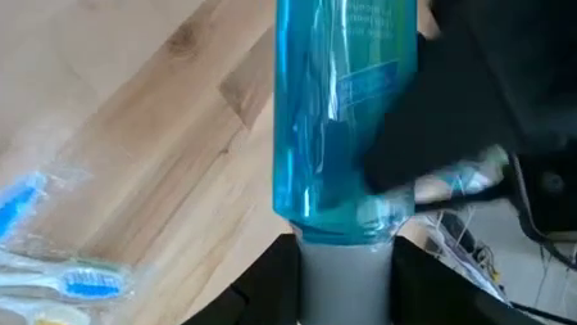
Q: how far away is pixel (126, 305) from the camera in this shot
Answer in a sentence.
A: It's 24.8 centimetres away.
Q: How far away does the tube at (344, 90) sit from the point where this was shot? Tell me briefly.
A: Around 8.8 centimetres.
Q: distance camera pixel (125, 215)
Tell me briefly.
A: Maybe 24.2 centimetres.
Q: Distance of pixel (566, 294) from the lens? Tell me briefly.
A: About 383.8 centimetres from the camera.
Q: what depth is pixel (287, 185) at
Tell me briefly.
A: 9.2 centimetres.
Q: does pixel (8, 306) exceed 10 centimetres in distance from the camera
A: Yes
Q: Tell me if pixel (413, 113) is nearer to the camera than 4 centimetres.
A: No
